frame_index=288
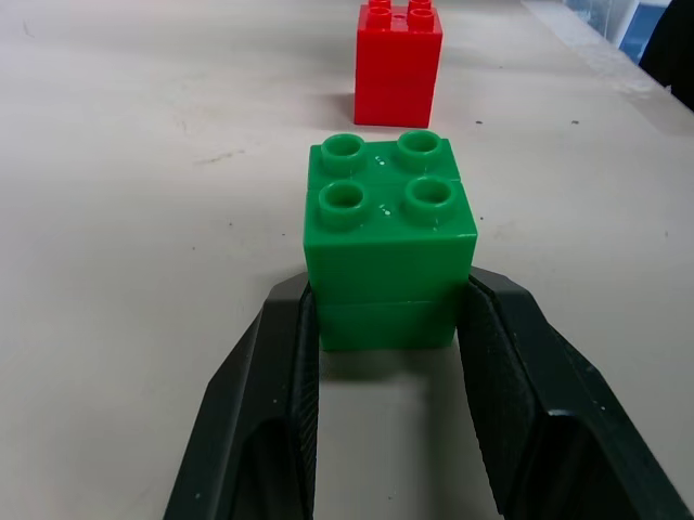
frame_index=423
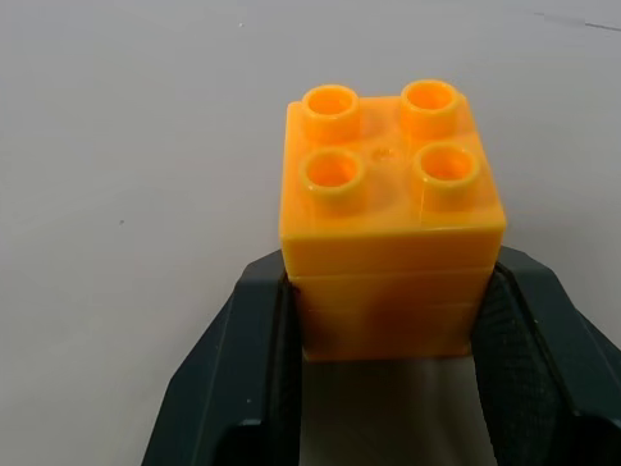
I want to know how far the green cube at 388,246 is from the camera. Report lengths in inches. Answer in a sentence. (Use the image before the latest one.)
The green cube at 388,246 sits about 3.3 inches away.
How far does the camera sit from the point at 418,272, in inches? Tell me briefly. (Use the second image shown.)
Estimated at 3.0 inches.
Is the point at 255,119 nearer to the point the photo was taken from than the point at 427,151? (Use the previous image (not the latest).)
No
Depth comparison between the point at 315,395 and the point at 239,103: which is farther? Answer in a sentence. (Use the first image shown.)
I'd go with the point at 239,103.
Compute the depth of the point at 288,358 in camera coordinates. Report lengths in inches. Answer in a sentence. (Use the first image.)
The depth is 2.9 inches.
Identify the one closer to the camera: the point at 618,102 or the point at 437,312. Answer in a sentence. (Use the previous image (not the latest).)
The nearer one is the point at 437,312.
